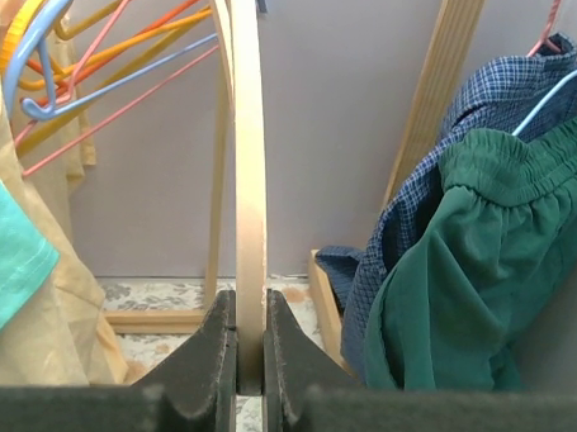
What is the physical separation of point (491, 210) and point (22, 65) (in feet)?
1.123

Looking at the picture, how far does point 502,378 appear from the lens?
65.2 centimetres

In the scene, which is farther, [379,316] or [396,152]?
[396,152]

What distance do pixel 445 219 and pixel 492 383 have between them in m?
0.347

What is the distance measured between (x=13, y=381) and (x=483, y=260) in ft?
1.143

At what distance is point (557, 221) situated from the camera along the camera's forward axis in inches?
17.18

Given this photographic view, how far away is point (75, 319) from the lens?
43.4 centimetres

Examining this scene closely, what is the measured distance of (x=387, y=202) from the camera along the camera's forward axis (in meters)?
0.778

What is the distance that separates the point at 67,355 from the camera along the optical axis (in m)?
0.337

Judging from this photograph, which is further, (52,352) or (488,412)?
(52,352)

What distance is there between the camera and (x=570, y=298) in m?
0.627

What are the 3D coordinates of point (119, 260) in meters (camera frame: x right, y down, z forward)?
(-0.279, 0.074, 0.805)

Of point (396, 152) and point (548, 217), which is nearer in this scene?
point (548, 217)

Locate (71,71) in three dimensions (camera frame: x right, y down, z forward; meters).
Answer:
(-0.171, -0.114, 0.387)

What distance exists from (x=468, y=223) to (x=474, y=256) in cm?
3.5

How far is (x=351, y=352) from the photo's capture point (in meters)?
0.574

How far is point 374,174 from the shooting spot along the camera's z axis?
80.1 centimetres
